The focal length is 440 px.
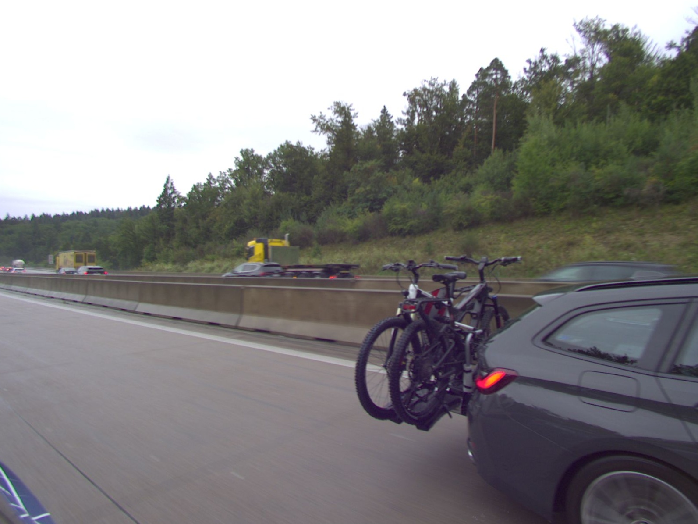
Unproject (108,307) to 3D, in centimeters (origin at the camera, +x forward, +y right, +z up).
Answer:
(1641, -902, -163)

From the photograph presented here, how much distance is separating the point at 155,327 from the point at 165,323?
862mm

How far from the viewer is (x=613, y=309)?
215 centimetres

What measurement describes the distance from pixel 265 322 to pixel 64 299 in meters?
16.0

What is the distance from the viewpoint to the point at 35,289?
84.8ft

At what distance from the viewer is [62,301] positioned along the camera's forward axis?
2081cm

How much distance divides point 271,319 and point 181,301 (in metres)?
4.16

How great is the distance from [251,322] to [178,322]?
3.44 metres

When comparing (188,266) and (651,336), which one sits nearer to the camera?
(651,336)

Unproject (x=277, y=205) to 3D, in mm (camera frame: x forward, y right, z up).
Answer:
(78195, -12947, 9852)

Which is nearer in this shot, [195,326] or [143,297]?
[195,326]

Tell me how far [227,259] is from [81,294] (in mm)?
40658

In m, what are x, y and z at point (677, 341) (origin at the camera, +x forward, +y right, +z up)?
(1.96, 1.47, -0.34)

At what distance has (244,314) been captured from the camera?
10.4 m

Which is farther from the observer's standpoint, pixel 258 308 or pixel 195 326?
pixel 195 326

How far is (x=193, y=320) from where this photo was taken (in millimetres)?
11834

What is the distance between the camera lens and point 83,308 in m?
17.8

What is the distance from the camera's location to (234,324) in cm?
1056

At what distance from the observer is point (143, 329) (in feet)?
36.5

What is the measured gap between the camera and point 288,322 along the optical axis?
940cm

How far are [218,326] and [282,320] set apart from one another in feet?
7.57

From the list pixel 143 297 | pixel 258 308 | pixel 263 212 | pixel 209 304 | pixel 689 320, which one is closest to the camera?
pixel 689 320

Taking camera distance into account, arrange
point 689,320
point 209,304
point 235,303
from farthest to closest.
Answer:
point 209,304, point 235,303, point 689,320
